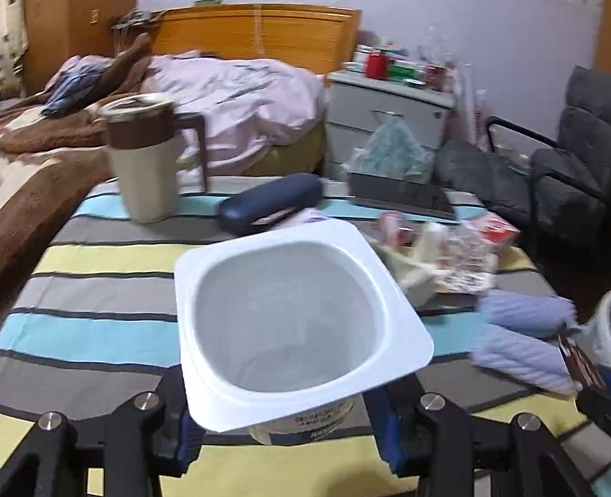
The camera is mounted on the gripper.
<question>If you measured from the camera, would the spot at <159, 88> or the spot at <485, 229> be closer?</question>
<answer>the spot at <485, 229></answer>
<question>Can you tell how much farther the camera is from the spot at <323, 165> than from the spot at <153, 419>, in centimetres?</question>
<answer>roughly 104.6 cm</answer>
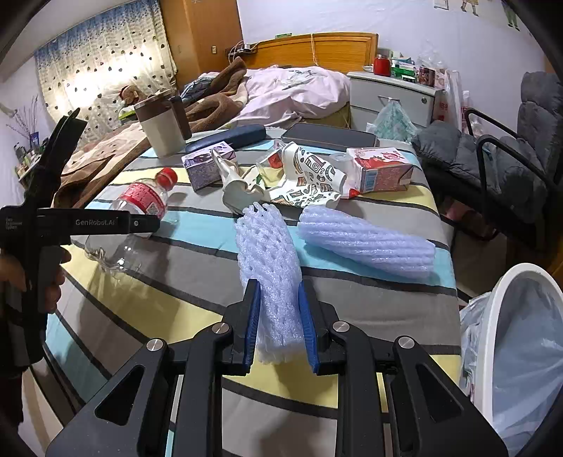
<question>If you measured from the camera, would the spot at <286, 315> or the spot at <432, 162> be closer?</question>
<answer>the spot at <286, 315></answer>
<question>Can you tell how much farther the camera is from the spot at <305, 107> than from the spot at <292, 156>, in centimetres?</question>
<answer>roughly 52.5 cm</answer>
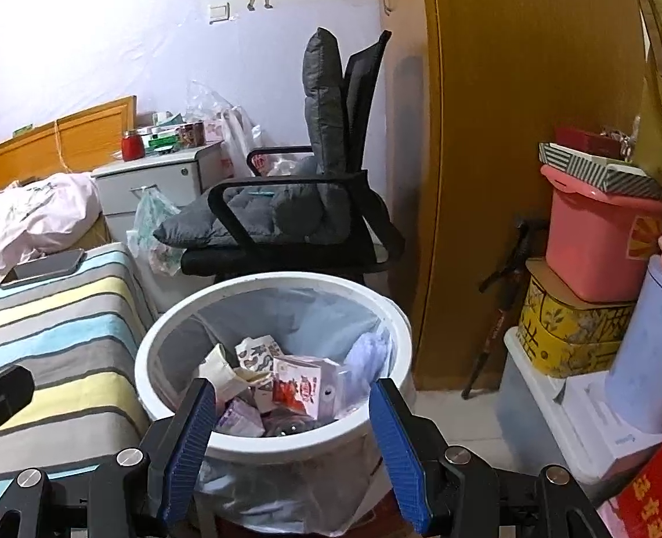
<question>If you measured from the camera, would the spot at <280, 433> or the spot at <161, 210> be closer?</question>
<answer>the spot at <280, 433></answer>
<question>Can you tell how much farther the camera is from the spot at <276, 285> than from the spot at <62, 372>, in centimetres?</question>
<answer>roughly 14.7 cm</answer>
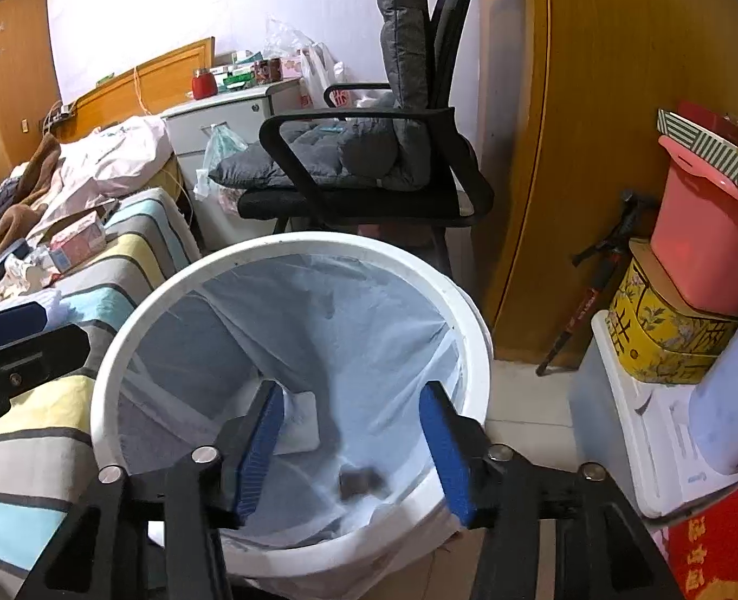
<question>If you measured from the camera, would the spot at <180, 300> or the spot at <295, 69> be closer?</question>
<answer>the spot at <180, 300></answer>
<question>Can you tell how much farther the camera is from the spot at <510, 391> than from the spot at <419, 83>, in centimetres?</question>
<answer>roughly 28.1 cm</answer>
